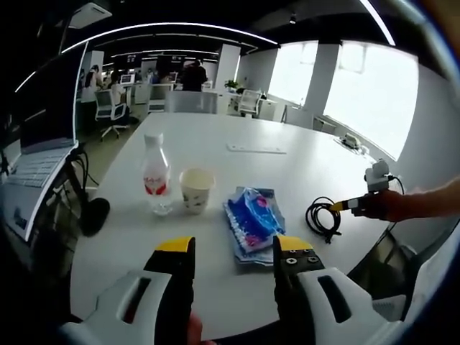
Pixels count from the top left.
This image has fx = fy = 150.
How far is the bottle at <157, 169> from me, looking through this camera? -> around 234 millimeters
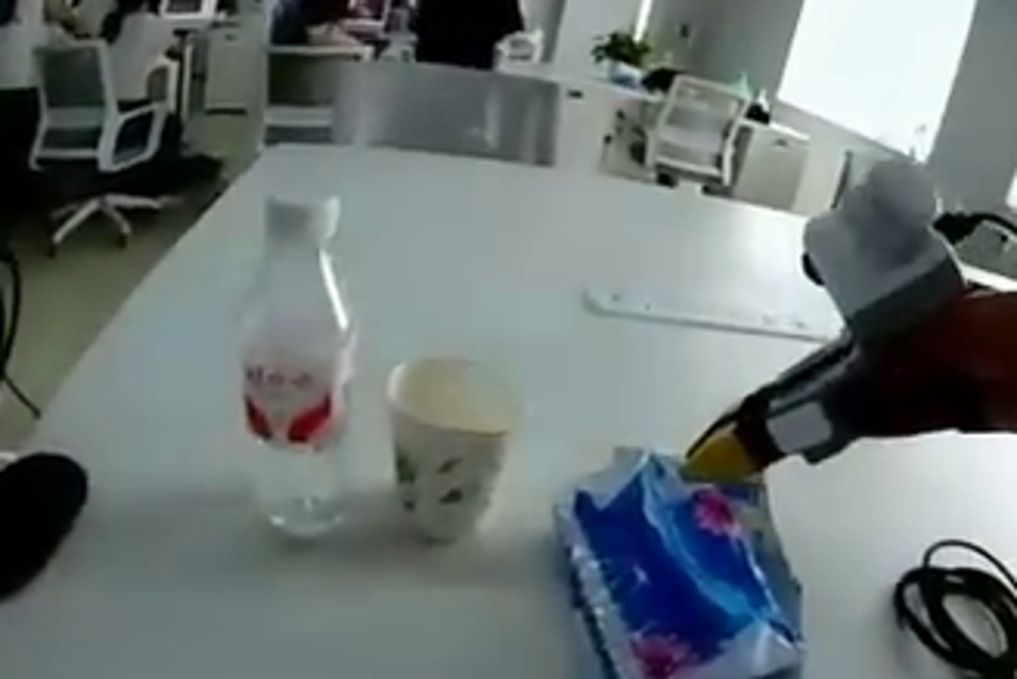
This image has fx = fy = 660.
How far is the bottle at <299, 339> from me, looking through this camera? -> around 261 millimeters
